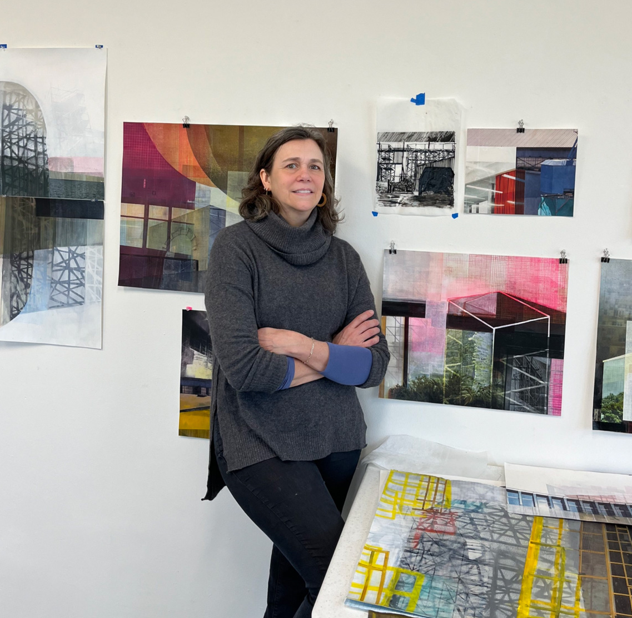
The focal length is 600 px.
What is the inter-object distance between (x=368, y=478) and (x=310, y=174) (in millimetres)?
778

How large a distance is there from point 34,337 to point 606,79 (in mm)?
1817

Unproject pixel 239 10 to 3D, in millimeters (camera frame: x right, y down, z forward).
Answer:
(-216, -841, 1688)

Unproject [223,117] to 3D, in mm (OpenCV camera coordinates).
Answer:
(-268, -553, 1733)

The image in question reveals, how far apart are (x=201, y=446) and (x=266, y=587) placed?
484mm

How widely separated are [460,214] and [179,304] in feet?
2.83

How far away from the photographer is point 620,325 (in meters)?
1.57

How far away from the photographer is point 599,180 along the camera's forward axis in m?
1.55

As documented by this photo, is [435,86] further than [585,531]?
Yes

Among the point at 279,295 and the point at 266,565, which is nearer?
the point at 279,295

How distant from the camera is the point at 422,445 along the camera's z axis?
1.68m

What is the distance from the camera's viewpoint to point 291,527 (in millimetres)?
1298

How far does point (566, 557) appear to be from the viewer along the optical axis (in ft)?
3.66

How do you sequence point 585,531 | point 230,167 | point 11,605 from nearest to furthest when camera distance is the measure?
1. point 585,531
2. point 230,167
3. point 11,605

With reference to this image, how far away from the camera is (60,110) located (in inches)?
72.0

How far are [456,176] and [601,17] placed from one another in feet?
1.69

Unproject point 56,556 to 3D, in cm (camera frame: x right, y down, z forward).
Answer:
(-86, 82, 200)

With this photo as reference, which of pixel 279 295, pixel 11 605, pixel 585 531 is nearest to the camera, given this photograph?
pixel 585 531

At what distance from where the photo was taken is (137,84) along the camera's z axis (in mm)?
1781

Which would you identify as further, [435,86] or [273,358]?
[435,86]

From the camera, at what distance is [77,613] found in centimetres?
201

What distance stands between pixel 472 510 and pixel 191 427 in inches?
36.2

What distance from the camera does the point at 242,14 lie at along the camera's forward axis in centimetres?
169
